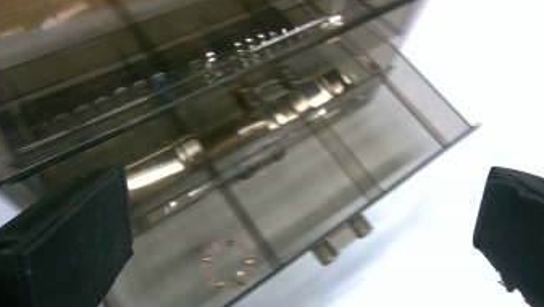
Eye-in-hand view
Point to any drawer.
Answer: (267, 181)
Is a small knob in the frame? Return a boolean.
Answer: True
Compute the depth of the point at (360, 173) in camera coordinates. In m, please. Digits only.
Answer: 0.259
